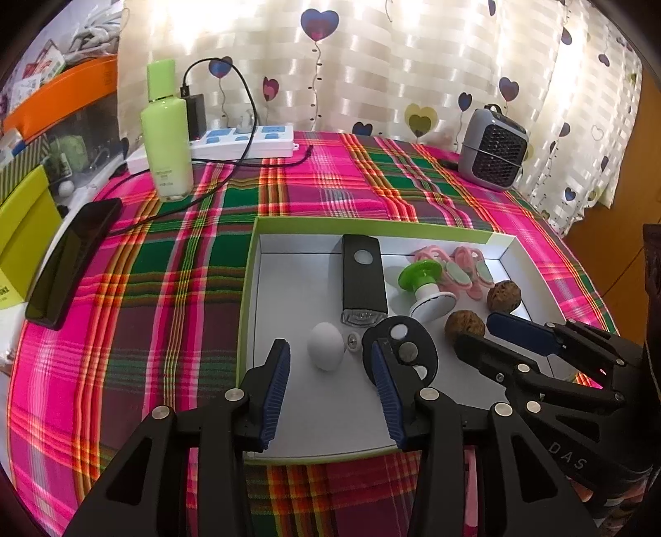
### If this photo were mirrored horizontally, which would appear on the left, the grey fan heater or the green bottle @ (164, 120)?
the grey fan heater

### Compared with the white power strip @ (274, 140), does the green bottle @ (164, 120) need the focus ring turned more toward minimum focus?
yes

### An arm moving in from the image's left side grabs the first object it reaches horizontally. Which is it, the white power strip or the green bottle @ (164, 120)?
the green bottle

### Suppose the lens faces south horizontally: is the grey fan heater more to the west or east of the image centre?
west

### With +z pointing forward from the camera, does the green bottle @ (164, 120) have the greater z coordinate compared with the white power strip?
no

